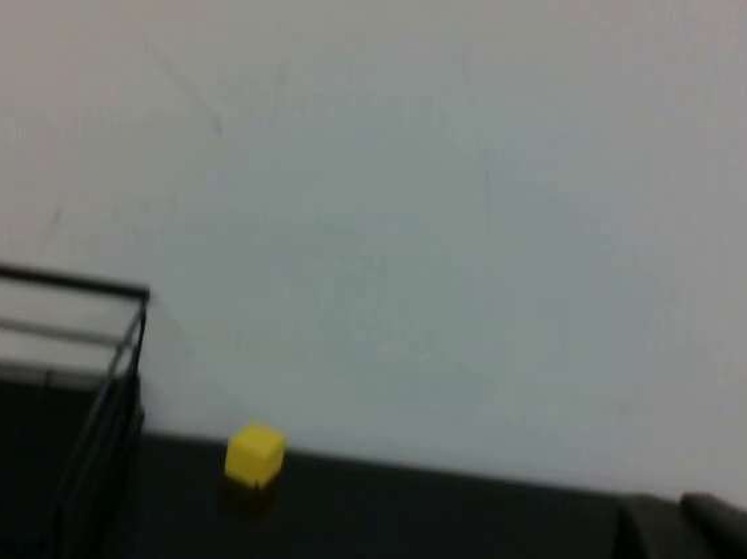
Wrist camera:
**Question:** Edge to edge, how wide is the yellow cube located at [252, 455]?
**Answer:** 50 millimetres

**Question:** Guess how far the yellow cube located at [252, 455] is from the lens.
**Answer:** 659 millimetres

